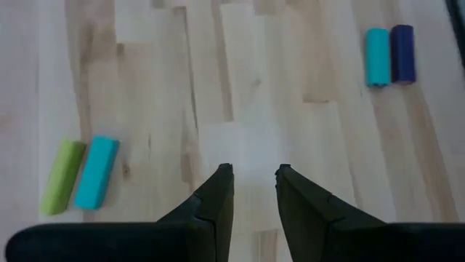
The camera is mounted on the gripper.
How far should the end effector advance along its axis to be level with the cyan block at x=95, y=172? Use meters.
About 0.118 m
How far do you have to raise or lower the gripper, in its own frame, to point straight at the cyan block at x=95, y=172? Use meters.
0.067 m down
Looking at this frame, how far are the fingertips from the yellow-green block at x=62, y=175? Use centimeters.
About 23.0 cm
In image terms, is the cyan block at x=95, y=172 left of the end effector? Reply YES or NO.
YES
